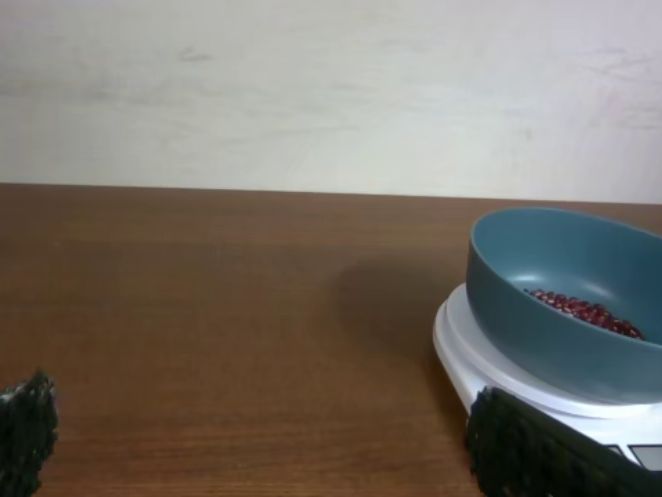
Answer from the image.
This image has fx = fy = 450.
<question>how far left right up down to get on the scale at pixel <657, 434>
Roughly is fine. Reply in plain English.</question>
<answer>Shift it 24 cm to the right and 15 cm down.</answer>
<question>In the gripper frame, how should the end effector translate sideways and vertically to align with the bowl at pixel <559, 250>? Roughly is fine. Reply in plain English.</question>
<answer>The sideways and vertical offset from the gripper's axis to the bowl at pixel <559, 250> is 24 cm to the right and 9 cm down.</answer>
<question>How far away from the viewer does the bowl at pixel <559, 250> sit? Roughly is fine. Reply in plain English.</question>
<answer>Its depth is about 37 cm.</answer>
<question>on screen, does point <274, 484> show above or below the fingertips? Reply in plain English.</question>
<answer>Point <274, 484> appears below the fingertips in the picture.</answer>
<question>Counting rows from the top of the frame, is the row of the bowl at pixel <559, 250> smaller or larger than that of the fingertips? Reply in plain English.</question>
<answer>The row number is smaller for the bowl at pixel <559, 250>.</answer>
